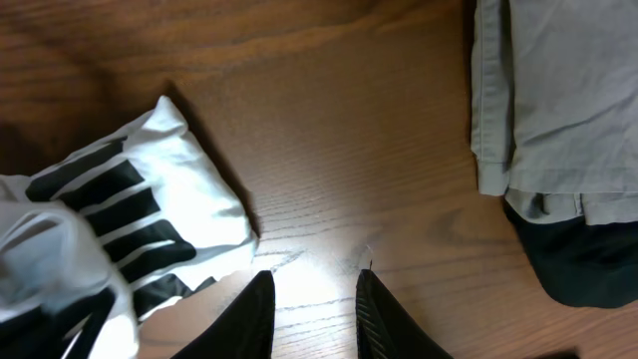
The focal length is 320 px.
How far is the grey-beige garment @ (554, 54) from the fingertips, broken down into sideways, up-down and forward-back?
A) 17.7 centimetres to the left, 5.6 centimetres down and 18.5 centimetres forward B) 17.7 centimetres to the right, 5.6 centimetres up and 18.5 centimetres forward C) 17.7 centimetres to the left, 5.6 centimetres up and 18.5 centimetres forward D) 17.7 centimetres to the right, 5.6 centimetres down and 18.5 centimetres forward
Answer: B)
